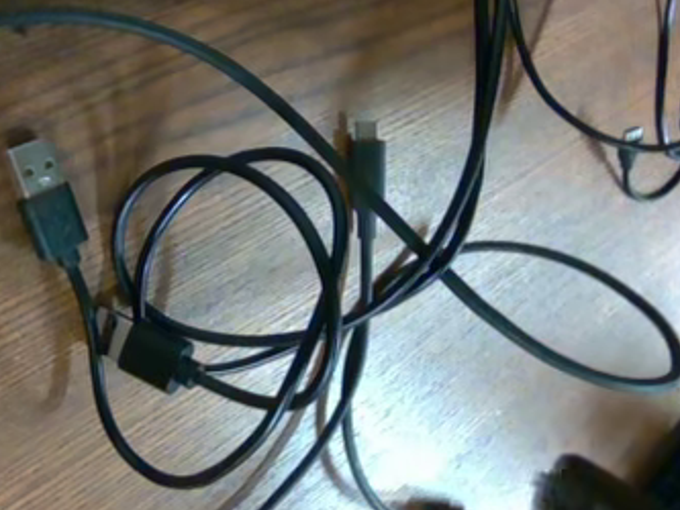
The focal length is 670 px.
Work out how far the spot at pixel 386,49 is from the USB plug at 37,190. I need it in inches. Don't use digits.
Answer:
Five inches
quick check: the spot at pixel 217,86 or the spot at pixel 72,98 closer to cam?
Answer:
The spot at pixel 72,98
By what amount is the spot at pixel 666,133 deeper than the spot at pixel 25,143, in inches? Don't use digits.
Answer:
Nine inches
